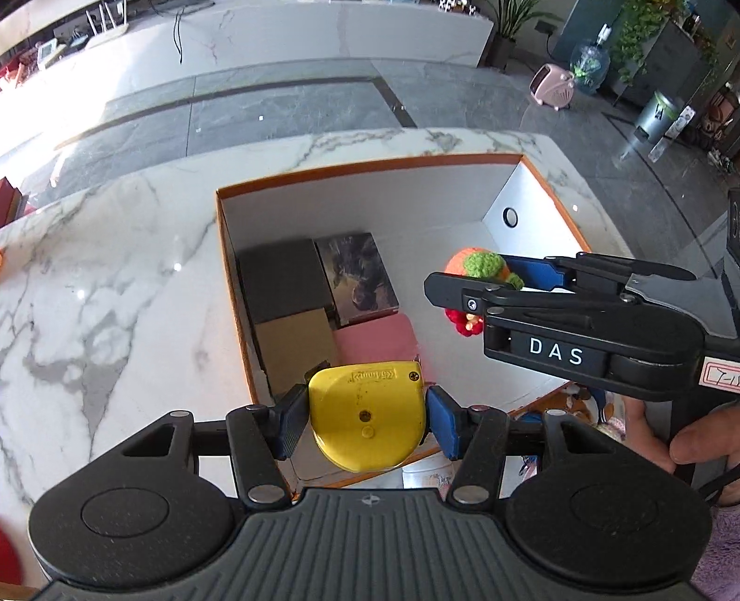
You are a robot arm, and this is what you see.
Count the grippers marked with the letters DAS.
One
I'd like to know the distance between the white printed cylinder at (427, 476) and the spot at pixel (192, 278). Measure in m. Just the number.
0.287
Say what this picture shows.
A black gripper holds a yellow rounded object over an open white box on a marble table, while another gripper marked DAS reaches in from the right.
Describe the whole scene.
An open white box with brown edges sits on a white marble-patterned table, holding black, brown, pink and picture-covered blocks. One black gripper grasps a yellow rounded object, and a second, hand-held gripper is by an orange and green knitted toy. Behind the table is a grey tiled floor with a plant, a water bottle and a pink appliance.
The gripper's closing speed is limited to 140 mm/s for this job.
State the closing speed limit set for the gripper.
The closing speed limit is 140 mm/s.
